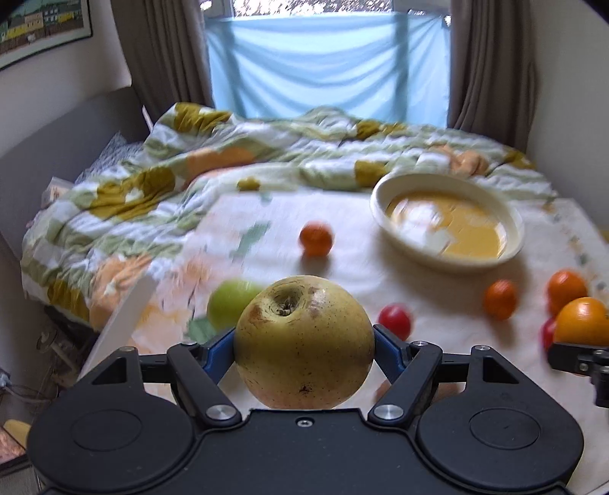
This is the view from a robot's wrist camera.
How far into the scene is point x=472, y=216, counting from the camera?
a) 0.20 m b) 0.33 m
b) 0.33 m
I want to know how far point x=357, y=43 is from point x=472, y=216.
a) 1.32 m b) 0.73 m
a) 1.32 m
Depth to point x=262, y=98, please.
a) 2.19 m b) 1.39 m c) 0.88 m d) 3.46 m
b) 1.39 m
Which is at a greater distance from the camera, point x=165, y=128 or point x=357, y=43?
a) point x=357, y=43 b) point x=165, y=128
a) point x=357, y=43
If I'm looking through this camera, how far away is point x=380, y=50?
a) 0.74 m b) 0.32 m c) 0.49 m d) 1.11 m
d) 1.11 m
